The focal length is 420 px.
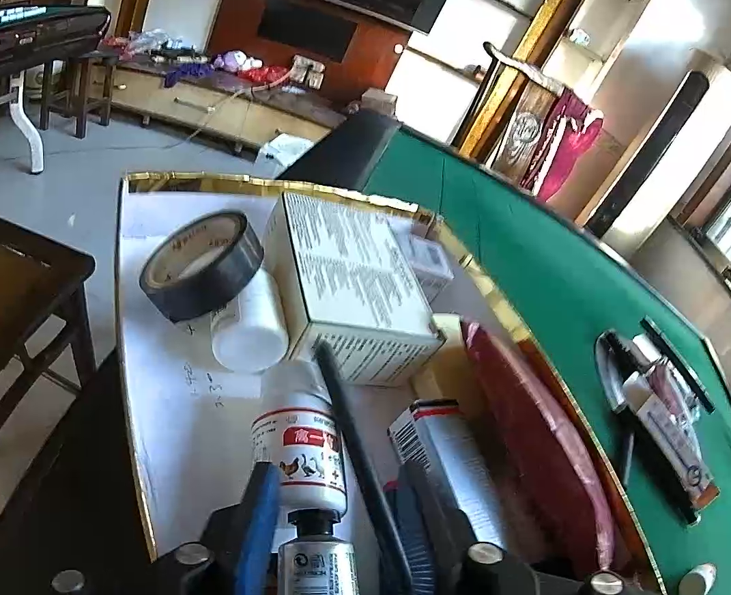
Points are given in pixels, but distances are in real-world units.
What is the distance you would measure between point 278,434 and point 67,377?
864mm

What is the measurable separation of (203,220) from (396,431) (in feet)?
0.429

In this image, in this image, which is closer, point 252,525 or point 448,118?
point 252,525

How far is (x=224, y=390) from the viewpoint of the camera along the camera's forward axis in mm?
158

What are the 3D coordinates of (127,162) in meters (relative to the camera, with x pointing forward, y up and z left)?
(1.562, 0.635, 1.014)

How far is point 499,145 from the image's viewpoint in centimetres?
118.2

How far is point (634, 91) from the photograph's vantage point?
5.444 ft

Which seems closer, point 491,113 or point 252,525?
point 252,525

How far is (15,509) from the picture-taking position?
99mm

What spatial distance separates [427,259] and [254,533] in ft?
0.660

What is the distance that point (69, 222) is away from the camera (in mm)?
1192

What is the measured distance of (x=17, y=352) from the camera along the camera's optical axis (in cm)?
39.1

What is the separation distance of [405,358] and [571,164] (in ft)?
4.180

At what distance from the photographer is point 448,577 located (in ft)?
0.222

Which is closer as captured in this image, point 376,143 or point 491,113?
point 376,143

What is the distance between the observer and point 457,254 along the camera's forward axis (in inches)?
11.22

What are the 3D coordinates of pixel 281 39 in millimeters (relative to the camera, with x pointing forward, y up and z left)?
(1940, 1428, 413)

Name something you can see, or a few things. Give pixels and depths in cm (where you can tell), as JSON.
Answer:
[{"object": "black pen", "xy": [624, 458], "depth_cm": 27.2}, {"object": "white round cap", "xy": [698, 582]}]
